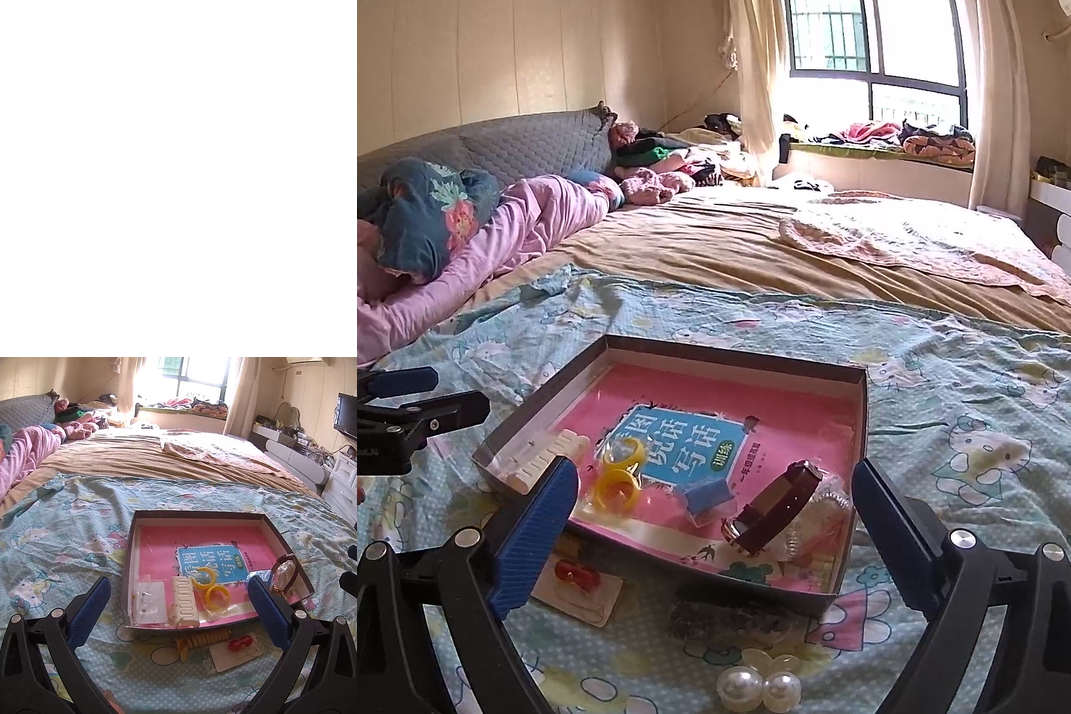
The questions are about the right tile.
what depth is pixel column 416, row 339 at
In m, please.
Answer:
0.533
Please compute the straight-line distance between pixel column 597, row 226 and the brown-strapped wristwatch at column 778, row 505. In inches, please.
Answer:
49.8
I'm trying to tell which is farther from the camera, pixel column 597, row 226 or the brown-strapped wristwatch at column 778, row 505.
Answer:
pixel column 597, row 226
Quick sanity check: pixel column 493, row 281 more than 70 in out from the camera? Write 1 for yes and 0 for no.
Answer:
0
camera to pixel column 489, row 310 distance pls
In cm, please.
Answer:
62.7
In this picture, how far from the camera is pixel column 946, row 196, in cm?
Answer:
207.5
